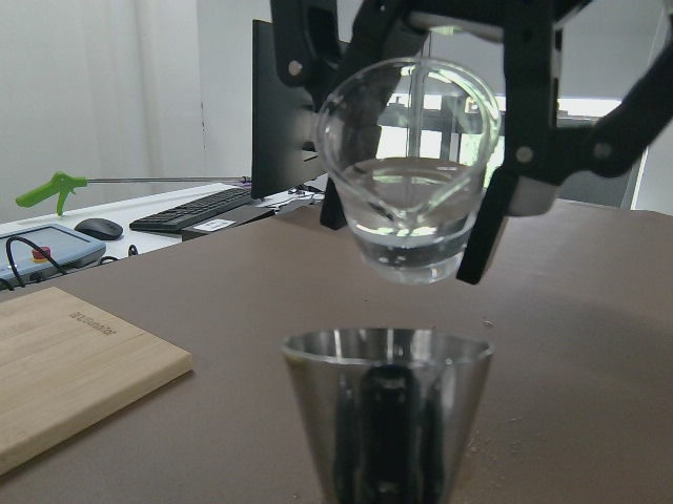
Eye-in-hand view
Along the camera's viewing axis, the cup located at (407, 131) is 148 mm out.
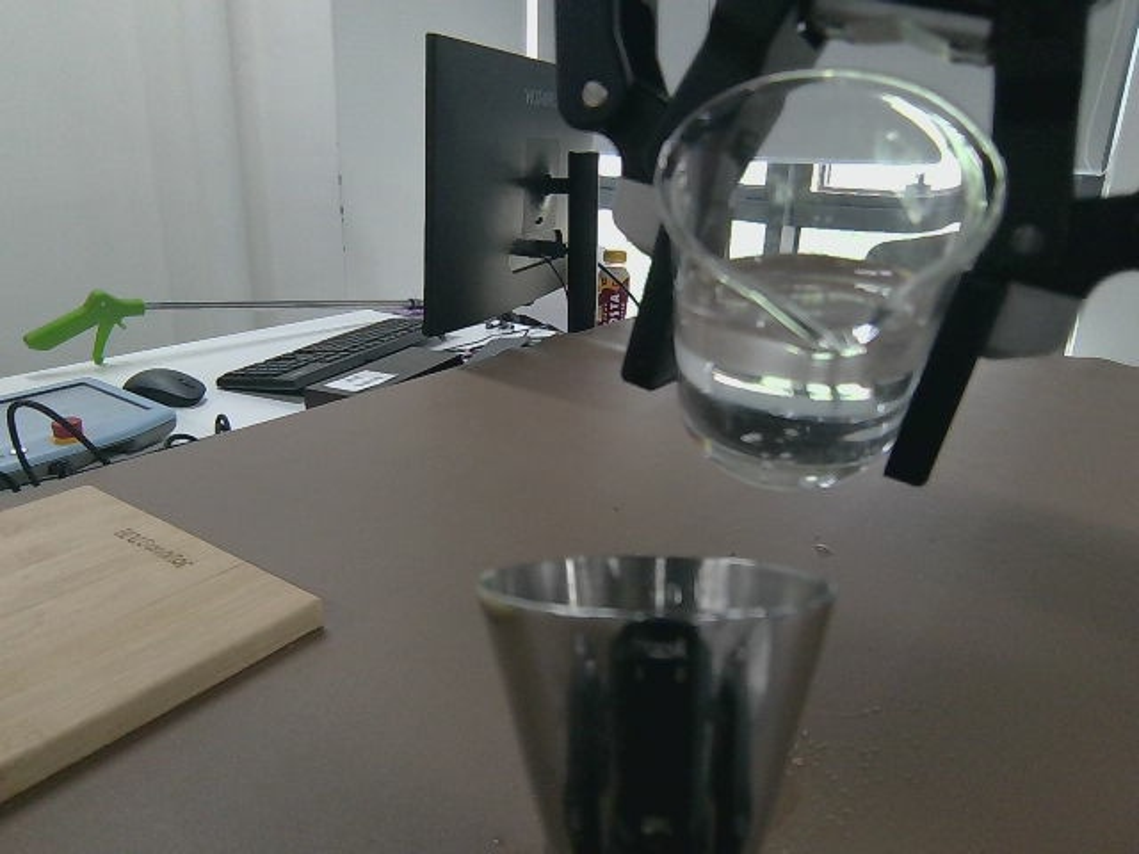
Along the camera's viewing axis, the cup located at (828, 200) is 130 mm out.
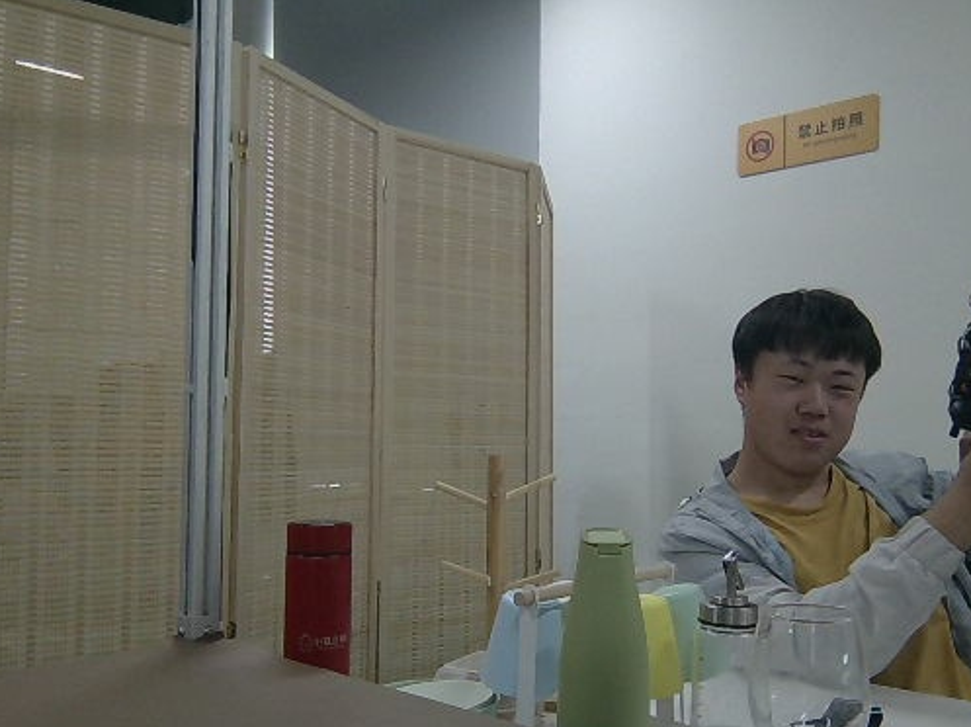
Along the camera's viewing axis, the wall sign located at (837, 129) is 2431 mm out.
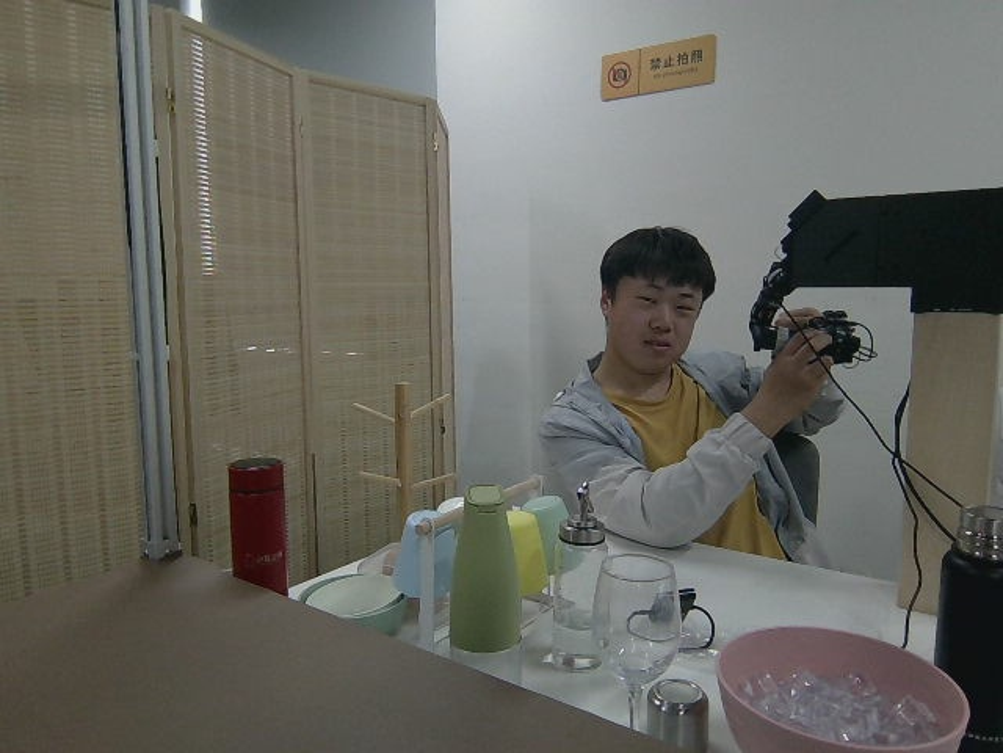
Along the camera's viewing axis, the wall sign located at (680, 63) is 2359 mm out.
